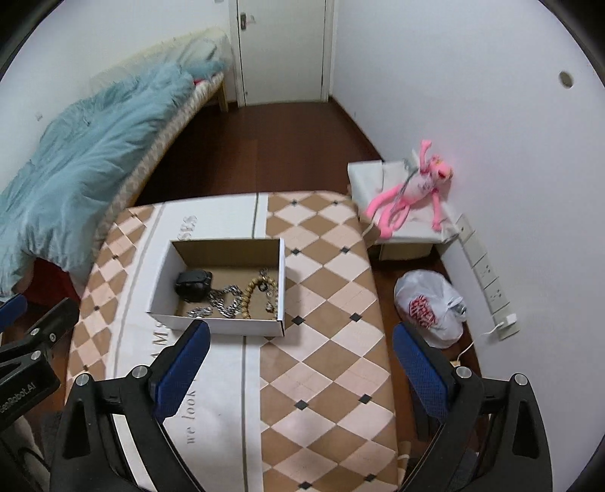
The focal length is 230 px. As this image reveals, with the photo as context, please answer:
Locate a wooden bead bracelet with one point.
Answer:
(252, 293)

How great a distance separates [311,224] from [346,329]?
204 mm

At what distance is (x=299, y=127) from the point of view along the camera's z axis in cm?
164.2

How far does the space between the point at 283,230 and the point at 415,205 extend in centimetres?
64.1

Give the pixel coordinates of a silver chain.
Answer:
(225, 301)

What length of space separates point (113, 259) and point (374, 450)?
1.891 feet

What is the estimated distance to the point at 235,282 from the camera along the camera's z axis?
0.36 m

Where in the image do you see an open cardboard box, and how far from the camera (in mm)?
[163,282], 294 mm

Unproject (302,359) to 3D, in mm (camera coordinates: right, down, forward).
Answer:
(3, 138, 293)

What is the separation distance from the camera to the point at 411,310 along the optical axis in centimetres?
65.5

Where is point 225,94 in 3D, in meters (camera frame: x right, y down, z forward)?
(-0.733, -1.590, 1.785)

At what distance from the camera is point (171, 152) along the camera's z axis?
1.47m

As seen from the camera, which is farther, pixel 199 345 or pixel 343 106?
pixel 343 106

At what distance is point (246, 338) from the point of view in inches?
12.16

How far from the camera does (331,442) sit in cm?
22.6

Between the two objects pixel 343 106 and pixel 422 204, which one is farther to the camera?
pixel 343 106

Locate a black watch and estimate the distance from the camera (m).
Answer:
(193, 286), 0.302 m

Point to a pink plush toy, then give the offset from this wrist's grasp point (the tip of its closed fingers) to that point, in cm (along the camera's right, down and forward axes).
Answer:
(412, 193), offset (41.8, -27.5, 65.0)

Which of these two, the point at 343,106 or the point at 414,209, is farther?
the point at 343,106

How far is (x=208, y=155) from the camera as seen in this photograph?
141.2cm

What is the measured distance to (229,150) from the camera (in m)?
1.43

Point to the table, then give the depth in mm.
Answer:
(329,265), 380 mm

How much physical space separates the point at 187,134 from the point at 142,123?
127.4 centimetres
